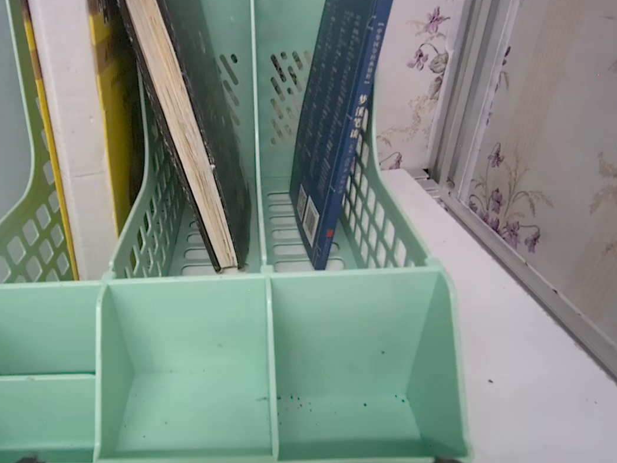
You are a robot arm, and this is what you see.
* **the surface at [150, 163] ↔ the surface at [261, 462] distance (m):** 0.200
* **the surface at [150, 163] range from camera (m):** 0.273
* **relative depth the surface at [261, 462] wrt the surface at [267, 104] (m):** -0.249
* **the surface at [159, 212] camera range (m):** 0.295
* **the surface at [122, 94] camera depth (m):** 0.248
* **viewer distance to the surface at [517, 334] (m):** 0.299
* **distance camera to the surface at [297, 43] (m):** 0.384
